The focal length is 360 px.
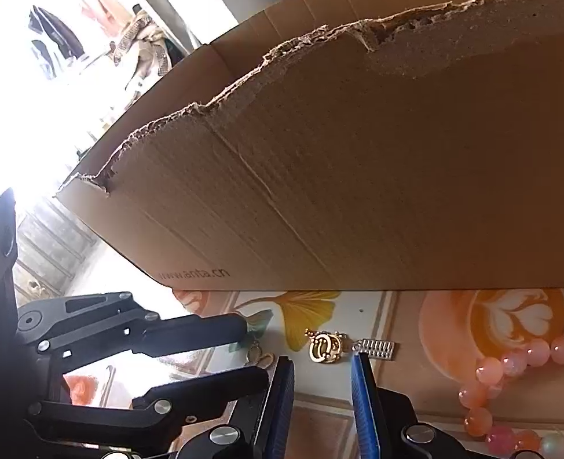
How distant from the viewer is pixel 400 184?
99mm

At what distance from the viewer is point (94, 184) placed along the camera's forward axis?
0.16 m

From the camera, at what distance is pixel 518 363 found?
0.09m

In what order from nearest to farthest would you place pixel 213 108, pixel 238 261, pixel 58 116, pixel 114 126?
pixel 213 108 → pixel 238 261 → pixel 114 126 → pixel 58 116

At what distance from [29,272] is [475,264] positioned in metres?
2.56

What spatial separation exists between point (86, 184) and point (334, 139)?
134 millimetres

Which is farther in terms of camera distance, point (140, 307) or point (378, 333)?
point (140, 307)

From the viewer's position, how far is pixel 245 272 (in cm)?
18.4

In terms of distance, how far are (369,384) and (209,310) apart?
14.1 centimetres

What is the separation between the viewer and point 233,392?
139mm

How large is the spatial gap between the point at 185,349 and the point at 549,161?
0.574 feet

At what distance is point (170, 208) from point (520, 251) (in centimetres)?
14.2

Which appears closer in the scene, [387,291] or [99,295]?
[387,291]

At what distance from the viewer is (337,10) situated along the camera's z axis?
0.25m

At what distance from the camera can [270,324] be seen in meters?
0.18

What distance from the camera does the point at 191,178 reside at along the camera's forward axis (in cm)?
13.1

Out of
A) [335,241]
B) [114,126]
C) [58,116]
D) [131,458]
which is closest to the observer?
[131,458]

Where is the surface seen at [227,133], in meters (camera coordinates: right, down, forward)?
(-0.017, -0.030, 0.106)

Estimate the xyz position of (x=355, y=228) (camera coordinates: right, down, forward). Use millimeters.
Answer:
(26, -1, 123)

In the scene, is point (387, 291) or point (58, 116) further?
point (58, 116)

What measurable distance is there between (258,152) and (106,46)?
2.65m

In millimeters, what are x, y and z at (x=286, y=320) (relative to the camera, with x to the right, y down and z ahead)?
(2, 45, 173)

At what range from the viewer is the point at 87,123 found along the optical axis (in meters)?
2.27
